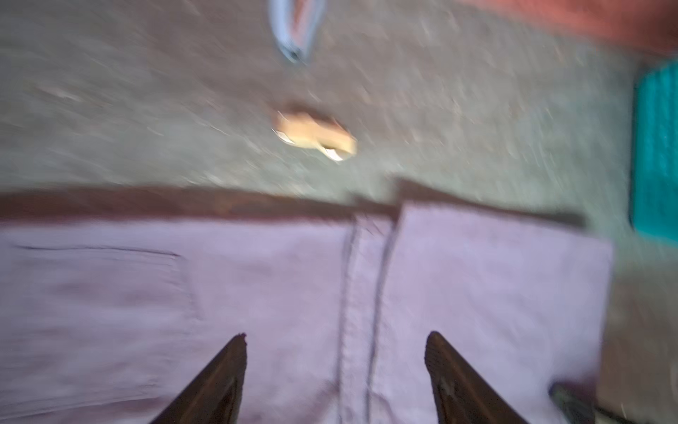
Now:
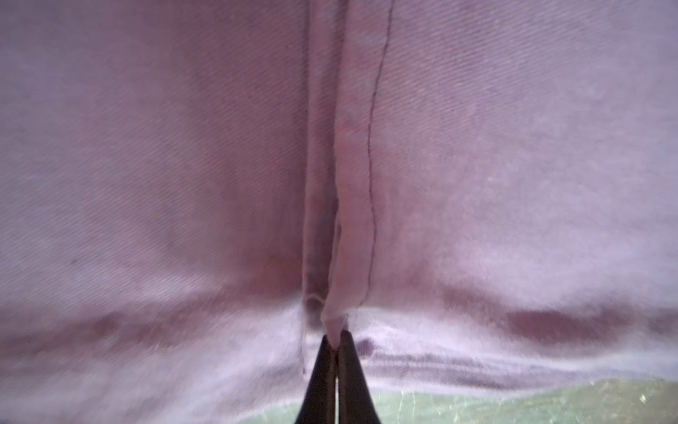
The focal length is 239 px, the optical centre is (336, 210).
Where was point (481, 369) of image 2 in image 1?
out of view
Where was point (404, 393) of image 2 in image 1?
out of view
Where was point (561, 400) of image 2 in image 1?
out of view
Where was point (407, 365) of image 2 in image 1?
out of view
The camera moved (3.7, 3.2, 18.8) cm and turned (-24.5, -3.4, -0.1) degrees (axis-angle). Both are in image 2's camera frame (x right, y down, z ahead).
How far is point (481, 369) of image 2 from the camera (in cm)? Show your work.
Match in image 1: out of view, so can't triangulate
Depth by eye ~ 12.3 cm
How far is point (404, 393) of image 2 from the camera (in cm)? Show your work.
Match in image 1: out of view, so can't triangulate
Depth by eye ~ 15.5 cm
